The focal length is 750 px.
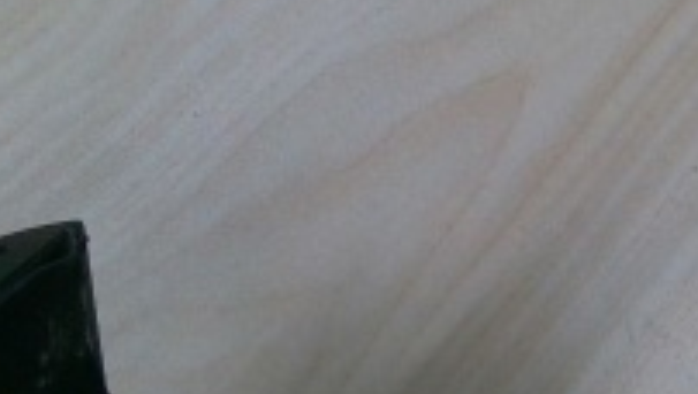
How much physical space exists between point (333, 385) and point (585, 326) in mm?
50

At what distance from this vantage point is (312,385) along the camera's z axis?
0.140 metres

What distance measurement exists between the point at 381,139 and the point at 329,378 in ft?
0.155

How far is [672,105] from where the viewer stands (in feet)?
0.488

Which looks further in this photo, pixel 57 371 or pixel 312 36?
pixel 312 36

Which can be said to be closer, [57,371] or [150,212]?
[57,371]

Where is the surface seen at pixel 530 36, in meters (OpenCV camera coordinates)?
(0.037, -0.033, 0.153)

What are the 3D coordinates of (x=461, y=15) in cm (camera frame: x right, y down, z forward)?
(2.3, -3.7, 15.4)

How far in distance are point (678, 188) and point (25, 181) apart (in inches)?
5.02

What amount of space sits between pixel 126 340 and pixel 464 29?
0.090 metres

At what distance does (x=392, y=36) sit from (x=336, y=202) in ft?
0.117

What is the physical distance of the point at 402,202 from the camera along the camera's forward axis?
14.7 cm

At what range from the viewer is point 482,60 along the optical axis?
152mm

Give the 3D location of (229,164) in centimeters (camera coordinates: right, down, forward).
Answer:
(-2.3, -0.6, 14.9)

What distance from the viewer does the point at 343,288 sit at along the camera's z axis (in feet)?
0.471

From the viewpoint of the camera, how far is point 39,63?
154 mm

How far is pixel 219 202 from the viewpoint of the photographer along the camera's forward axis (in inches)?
5.82

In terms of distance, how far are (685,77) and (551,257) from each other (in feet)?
0.155

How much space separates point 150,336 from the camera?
143 mm

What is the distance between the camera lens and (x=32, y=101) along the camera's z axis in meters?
0.153
